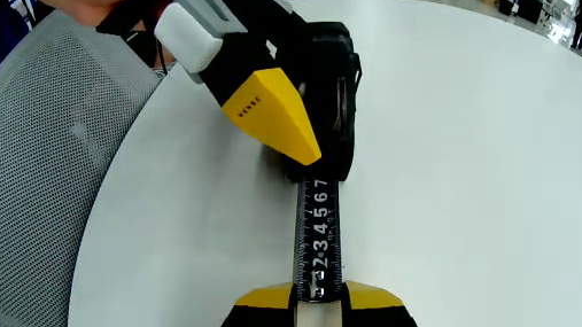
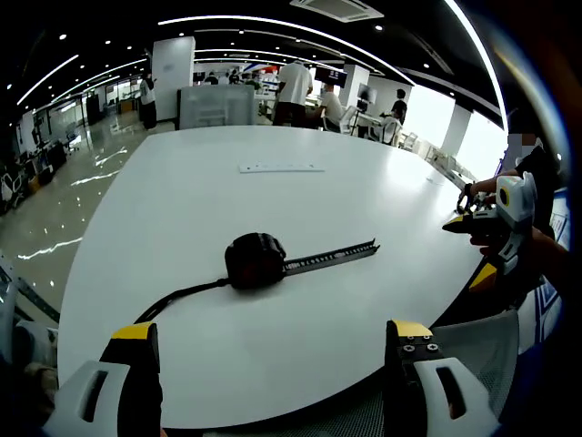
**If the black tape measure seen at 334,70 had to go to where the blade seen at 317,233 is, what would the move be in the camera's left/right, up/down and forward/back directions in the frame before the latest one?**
left 0.9 centimeters, down 8.4 centimeters and forward 0.4 centimeters

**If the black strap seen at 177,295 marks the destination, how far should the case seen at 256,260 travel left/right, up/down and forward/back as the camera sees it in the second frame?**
left 12.4 centimeters, down 5.7 centimeters and back 0.5 centimeters

